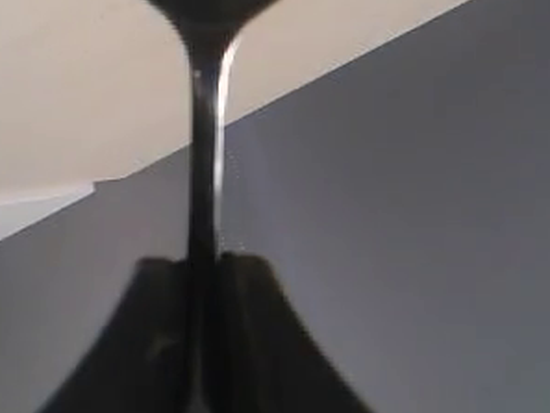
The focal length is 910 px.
Q: Depth estimate for the spot at x=367, y=49, please. Answer in centimeters. No need to be exact.
A: 60
Q: How much distance separates the camera from the spot at x=386, y=154 in centimeters? No need to be exact.
A: 98
Q: Give the 3D distance separating the spot at x=54, y=315 and the spot at x=128, y=123. Answer in centimeters. No need to be exact.
A: 77
Q: Work out how far the spot at x=362, y=199 is from the camera's viewpoint. Answer in centimeters. No need to be exact.
A: 101
Q: which of the spot at x=473, y=132 and the spot at x=54, y=315 does the camera see from farther away
A: spot at x=54, y=315
Q: what is distance of the spot at x=343, y=350 to the camera
Answer in centimeters. No need to be exact.
A: 106
Q: Depth reading at the spot at x=128, y=123 in centimeters? No need to be exact.
A: 59
